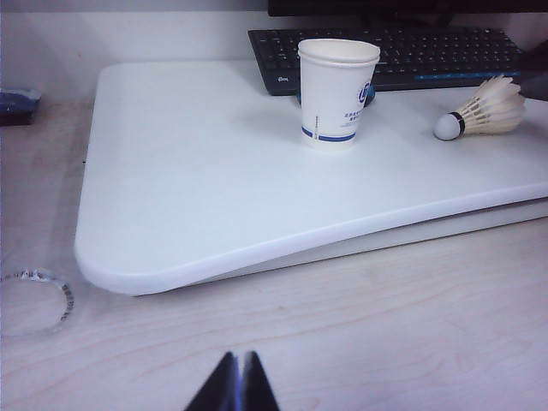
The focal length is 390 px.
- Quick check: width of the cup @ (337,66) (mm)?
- Around 61 millimeters across.
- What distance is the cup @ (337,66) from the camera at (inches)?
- I'd estimate 13.1 inches.
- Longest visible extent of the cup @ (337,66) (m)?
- Estimated 0.103 meters.
